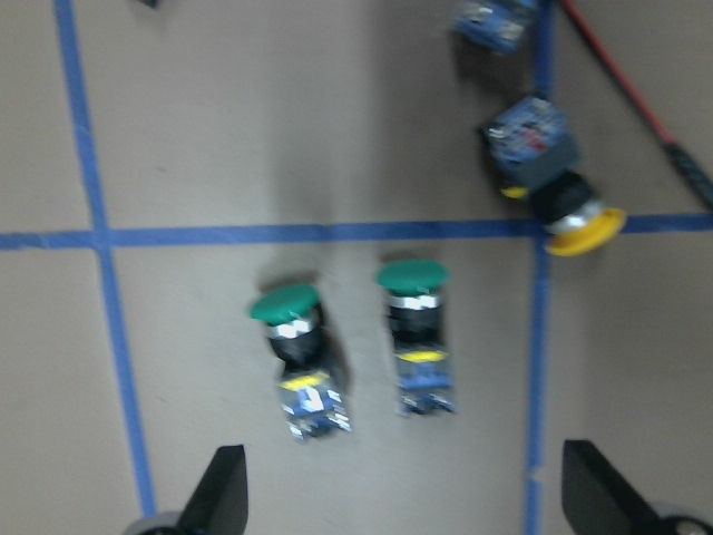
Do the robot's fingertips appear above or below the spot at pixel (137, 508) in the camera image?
above
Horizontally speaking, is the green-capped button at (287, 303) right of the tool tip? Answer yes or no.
no
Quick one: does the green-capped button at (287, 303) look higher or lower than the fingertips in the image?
higher
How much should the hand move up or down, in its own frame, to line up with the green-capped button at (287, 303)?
up by 2.8 cm
